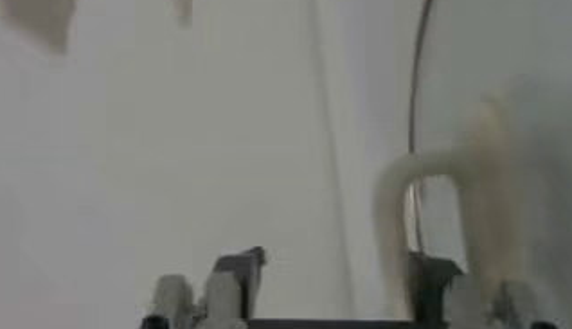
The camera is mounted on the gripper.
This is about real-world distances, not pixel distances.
The distance separating the spot at [26, 92] and the spot at [207, 2] is roughly 7.3 inches.
The camera's distance to the spot at [517, 80] comes out to 9.6 inches.
In this image, the depth of the spot at [54, 128] is roughly 21.5 inches.
Relative to the camera, the spot at [207, 2] sits at a depth of 21.7 inches.
